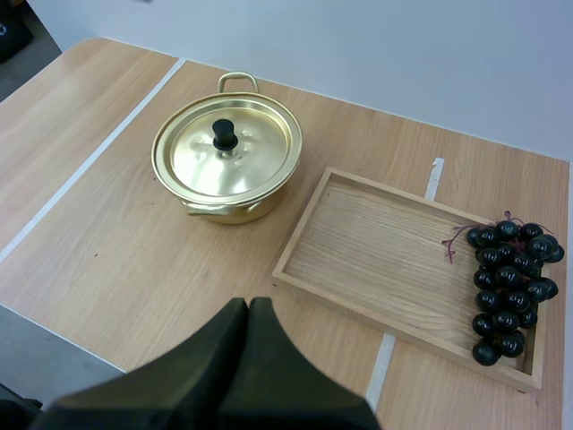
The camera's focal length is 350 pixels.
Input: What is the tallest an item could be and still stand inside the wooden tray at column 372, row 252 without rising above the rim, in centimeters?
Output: ~1.6 centimetres
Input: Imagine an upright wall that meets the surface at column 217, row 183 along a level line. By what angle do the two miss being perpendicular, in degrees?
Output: ~5°
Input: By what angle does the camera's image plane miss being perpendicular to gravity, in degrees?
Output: ~32°
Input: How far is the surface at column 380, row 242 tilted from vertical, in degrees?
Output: ~89°
